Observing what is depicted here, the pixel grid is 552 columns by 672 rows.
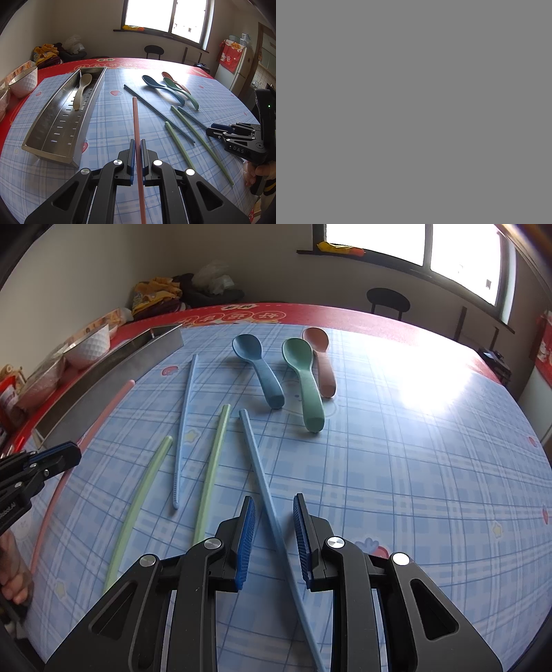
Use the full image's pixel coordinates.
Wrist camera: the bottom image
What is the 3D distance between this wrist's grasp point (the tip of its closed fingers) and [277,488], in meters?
0.016

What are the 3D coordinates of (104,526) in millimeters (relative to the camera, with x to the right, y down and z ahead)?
(-129, 56, 118)

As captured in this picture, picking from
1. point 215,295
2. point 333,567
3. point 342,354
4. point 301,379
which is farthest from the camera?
point 215,295

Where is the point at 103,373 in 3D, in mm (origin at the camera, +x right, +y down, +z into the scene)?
(-272, -129, 247)

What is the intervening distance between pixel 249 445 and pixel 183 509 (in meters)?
0.065

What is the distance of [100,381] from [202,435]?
167 mm

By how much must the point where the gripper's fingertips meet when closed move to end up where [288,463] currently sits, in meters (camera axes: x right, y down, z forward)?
(0.011, -0.029, 0.021)

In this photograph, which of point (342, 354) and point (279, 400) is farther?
point (342, 354)

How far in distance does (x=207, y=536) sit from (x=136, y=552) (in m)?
0.054

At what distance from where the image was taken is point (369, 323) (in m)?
0.365

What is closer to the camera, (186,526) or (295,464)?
(186,526)

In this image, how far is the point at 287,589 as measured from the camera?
0.097 metres

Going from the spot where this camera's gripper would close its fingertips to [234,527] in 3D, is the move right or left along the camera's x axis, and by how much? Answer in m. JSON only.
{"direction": "left", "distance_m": 0.018}

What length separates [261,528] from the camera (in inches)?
4.77

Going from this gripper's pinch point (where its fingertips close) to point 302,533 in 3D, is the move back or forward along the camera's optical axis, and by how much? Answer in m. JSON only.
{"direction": "back", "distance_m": 0.044}

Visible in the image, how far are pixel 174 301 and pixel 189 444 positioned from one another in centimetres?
89.5

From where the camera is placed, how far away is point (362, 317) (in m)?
0.392

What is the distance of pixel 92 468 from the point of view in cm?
15.4

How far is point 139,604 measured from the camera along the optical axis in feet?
0.146

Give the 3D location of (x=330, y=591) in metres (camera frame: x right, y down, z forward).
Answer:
(0.032, 0.075, 0.095)

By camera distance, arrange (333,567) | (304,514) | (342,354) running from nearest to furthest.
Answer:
(333,567) < (304,514) < (342,354)

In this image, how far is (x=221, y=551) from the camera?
76 mm

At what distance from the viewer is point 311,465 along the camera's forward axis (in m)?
0.147

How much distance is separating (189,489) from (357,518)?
4.43 inches

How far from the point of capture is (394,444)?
0.156m

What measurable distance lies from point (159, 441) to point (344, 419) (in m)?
0.163

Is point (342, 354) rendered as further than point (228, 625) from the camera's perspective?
Yes
